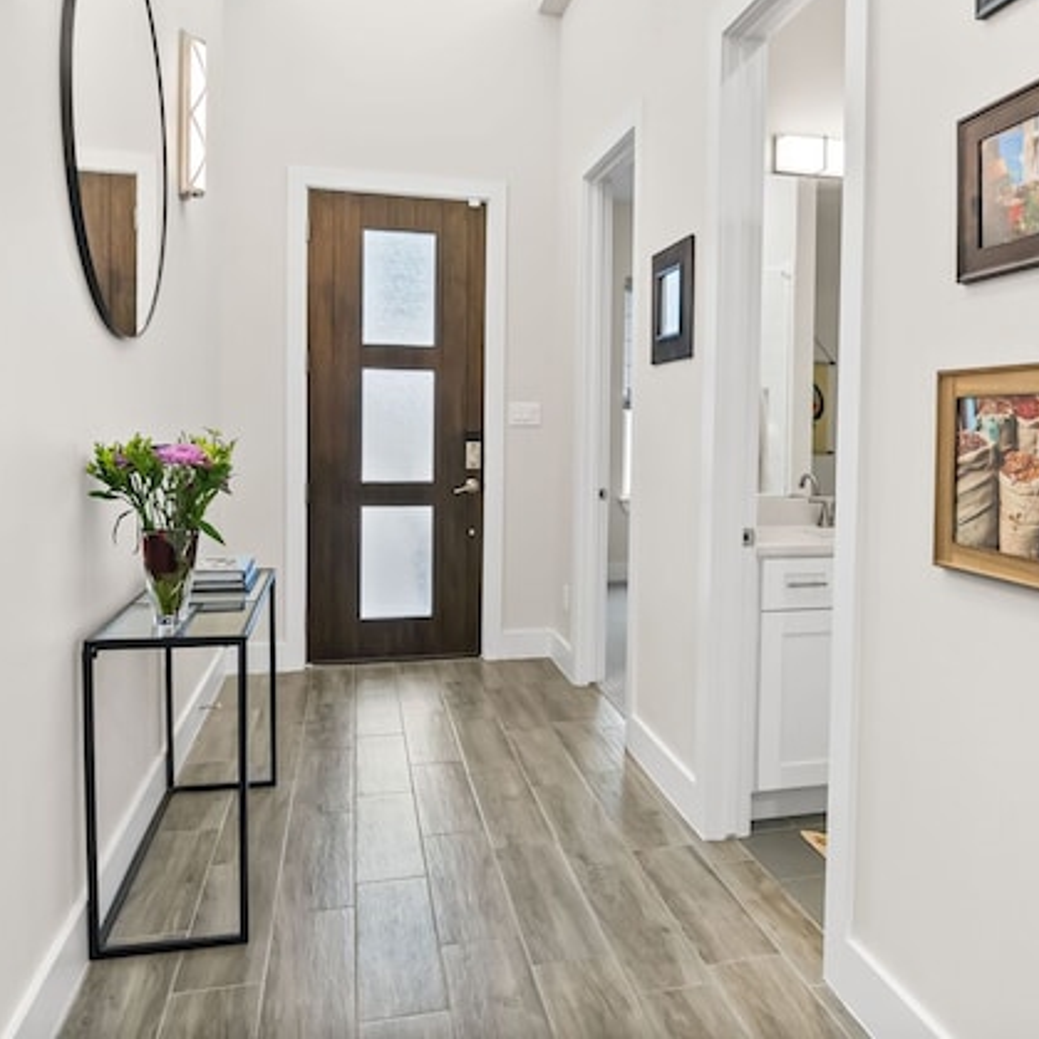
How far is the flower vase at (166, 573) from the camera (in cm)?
209.6
